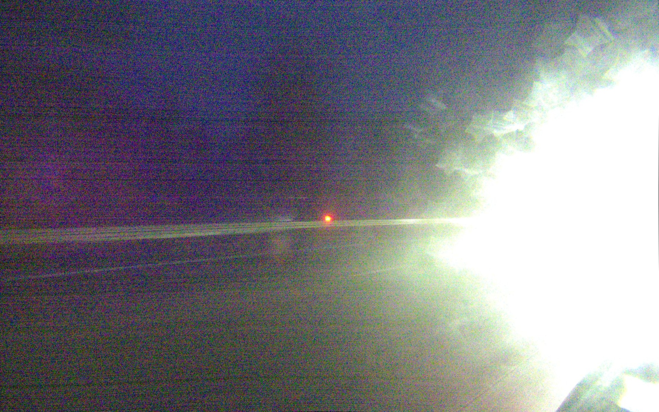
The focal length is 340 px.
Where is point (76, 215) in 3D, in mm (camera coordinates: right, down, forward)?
(-7416, 392, 10138)

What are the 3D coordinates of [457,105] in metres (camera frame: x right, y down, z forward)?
(0.48, -0.33, 1.23)

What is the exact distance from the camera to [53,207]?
9.74 meters

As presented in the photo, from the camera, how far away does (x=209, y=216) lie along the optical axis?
68.8 m

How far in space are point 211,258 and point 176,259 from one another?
861mm

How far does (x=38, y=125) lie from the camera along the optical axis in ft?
46.9

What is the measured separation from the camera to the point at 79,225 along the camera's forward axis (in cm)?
1018

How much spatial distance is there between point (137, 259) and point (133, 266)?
1.19 feet

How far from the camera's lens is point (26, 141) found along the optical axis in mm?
12780

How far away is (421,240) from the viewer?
46.0ft

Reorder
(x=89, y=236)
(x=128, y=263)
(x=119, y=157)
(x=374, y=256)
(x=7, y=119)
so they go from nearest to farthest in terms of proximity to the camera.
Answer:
1. (x=128, y=263)
2. (x=374, y=256)
3. (x=89, y=236)
4. (x=7, y=119)
5. (x=119, y=157)

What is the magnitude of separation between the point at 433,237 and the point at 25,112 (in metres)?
17.3

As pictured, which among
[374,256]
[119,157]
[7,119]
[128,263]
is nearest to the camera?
[128,263]

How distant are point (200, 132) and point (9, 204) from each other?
59.9 metres

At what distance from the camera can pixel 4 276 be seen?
6537 millimetres

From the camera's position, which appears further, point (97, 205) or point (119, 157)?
point (119, 157)

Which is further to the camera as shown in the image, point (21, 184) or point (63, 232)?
point (21, 184)

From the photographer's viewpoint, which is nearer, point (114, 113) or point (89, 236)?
point (89, 236)

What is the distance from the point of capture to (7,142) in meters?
12.4

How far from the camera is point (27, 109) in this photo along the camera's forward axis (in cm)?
1268

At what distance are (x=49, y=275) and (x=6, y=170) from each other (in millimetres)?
8732

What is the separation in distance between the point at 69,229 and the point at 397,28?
11843mm

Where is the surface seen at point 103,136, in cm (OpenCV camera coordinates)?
(-950, -270, 1461)
